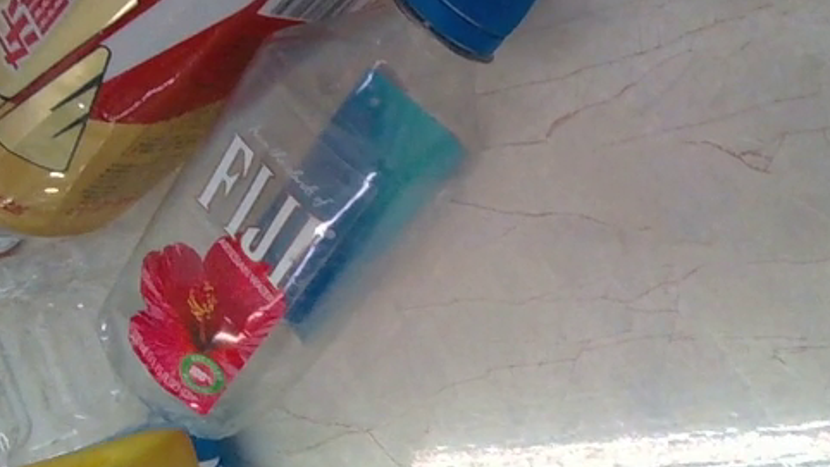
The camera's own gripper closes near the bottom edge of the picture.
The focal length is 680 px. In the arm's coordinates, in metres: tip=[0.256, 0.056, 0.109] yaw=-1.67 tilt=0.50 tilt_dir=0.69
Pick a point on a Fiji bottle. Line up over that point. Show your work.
Fiji bottle: at (291, 261)
Spot straight below the gripper: (645, 298)
Gap right in the picture ~ -0.075 m
Gap up in the picture ~ 0.016 m
Picture right, in the arm's axes = (cos(yaw), sin(yaw)) = (cos(-1.67), sin(-1.67)) = (-0.099, -0.995)
Picture up, in the arm's axes = (-sin(yaw), cos(yaw)) = (0.995, -0.099)
Move = gap right * picture right + gap up * picture up = -0.075 * (-0.099, -0.995) + 0.016 * (0.995, -0.099) = (0.023, 0.073) m
Target = tip + move = (0.256, 0.056) + (0.023, 0.073) = (0.279, 0.129) m
Distance to move = sqrt(0.023**2 + 0.073**2) = 0.077 m
Lined up before the move (within 0.02 m)? 0.077 >= 0.02, so no
